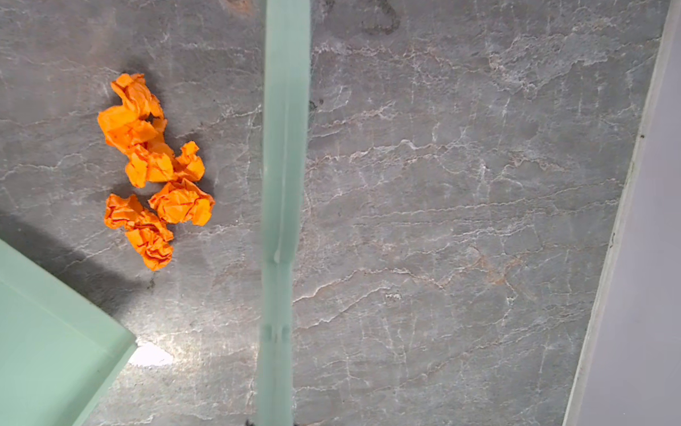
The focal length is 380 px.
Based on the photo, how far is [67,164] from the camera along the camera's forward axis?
19.3 centimetres

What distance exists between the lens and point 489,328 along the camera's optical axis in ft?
1.060

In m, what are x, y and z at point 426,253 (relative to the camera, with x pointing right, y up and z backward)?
(0.058, -0.028, -0.290)

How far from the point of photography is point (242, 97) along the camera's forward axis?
8.85 inches

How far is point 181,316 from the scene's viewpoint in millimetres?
229

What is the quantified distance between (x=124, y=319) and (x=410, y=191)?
0.670ft

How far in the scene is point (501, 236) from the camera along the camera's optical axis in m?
0.312

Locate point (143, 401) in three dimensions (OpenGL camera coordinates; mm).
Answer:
(-130, -116, -228)

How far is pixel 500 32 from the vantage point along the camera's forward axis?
284 mm

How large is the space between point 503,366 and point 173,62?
0.324 metres

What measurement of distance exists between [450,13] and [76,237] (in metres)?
0.265

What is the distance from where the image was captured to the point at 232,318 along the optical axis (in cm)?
24.2

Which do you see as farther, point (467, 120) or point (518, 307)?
point (518, 307)

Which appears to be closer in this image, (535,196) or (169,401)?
(169,401)

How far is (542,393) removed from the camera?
35.7 cm

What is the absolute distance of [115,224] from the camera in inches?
7.88

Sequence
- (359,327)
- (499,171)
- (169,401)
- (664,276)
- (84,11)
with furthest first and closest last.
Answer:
(664,276)
(499,171)
(359,327)
(169,401)
(84,11)

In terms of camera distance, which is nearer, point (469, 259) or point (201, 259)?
point (201, 259)

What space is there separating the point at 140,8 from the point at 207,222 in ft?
0.383

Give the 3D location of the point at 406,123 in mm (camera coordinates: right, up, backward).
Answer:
(40, 54, -268)

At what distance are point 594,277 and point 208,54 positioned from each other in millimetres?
339

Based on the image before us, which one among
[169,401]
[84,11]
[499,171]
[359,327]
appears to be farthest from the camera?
[499,171]

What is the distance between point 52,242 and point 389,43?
23.3 centimetres
